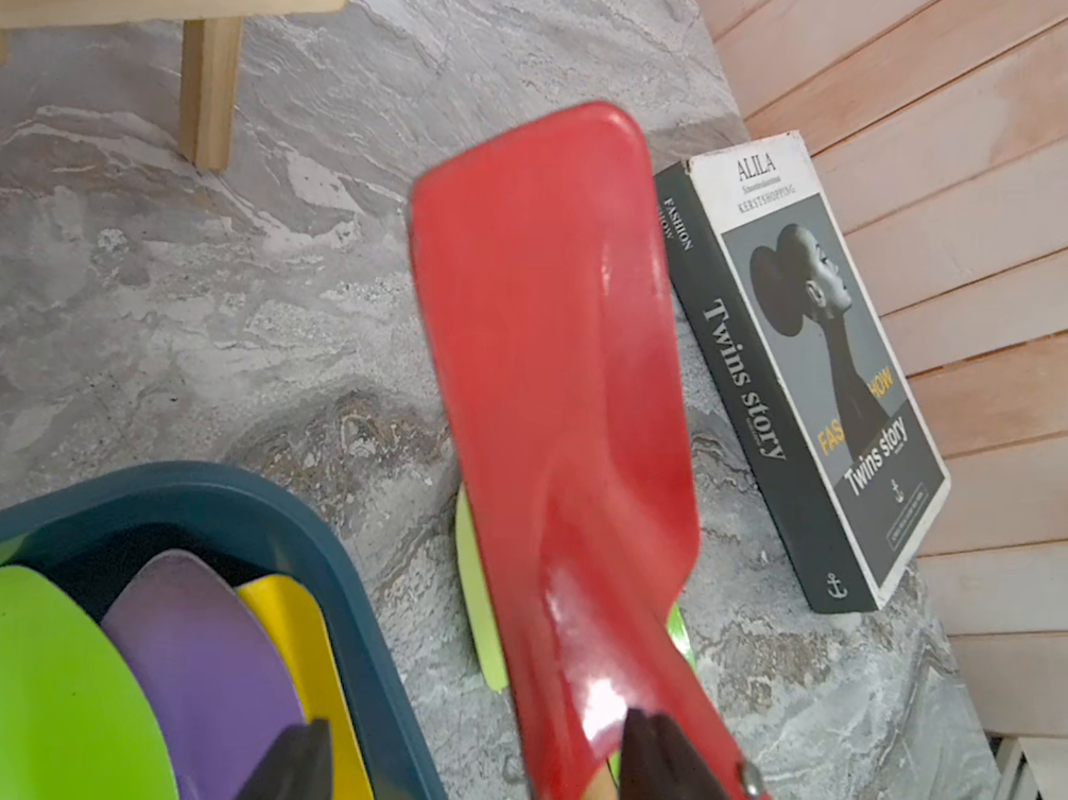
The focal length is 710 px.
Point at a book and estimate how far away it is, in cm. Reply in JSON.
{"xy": [824, 412], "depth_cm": 43.9}
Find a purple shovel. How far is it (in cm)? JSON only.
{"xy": [201, 655], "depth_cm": 19.4}
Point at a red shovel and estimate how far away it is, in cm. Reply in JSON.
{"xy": [533, 216], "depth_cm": 10.5}
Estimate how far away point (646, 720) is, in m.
0.09
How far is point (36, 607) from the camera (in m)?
0.17
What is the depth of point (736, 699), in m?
0.38
